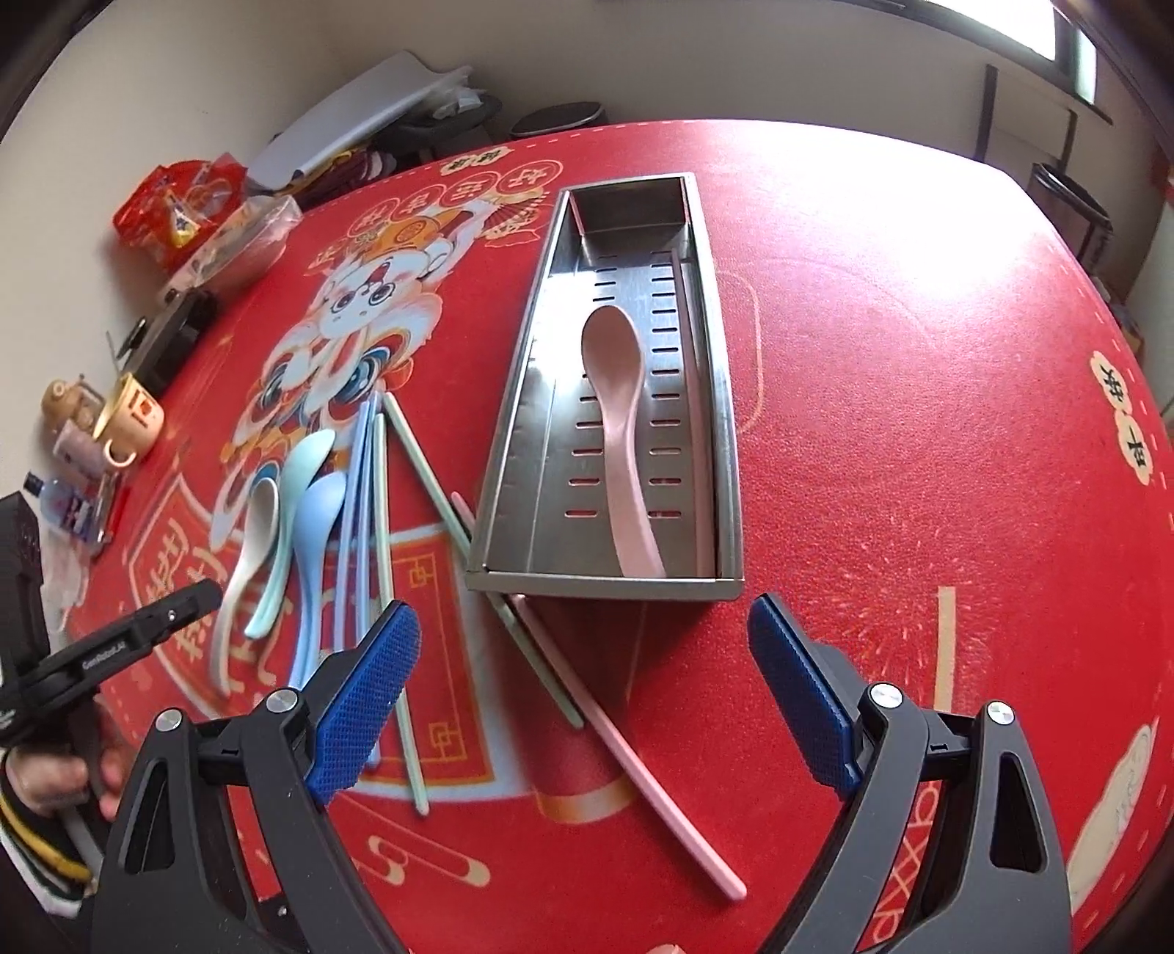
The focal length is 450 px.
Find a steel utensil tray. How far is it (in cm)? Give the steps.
Position in the image: (507, 439)
Opposite edges: (505, 393), (728, 386)
Span in pixels = sqrt((728 - 505)^2 + (393 - 386)^2) = 223 px
Actual span ≈ 9.4 cm
Depth = focal length * actual span / span in pixels = 450 * 9.4 / 223 = 19.0 cm
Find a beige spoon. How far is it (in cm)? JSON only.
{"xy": [245, 557], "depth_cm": 23.4}
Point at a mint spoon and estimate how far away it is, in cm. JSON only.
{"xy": [290, 505], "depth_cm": 23.8}
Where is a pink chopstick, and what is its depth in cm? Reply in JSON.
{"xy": [634, 761], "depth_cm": 14.8}
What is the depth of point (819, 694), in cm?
7.4
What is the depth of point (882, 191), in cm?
27.0
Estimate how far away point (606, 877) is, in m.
0.130
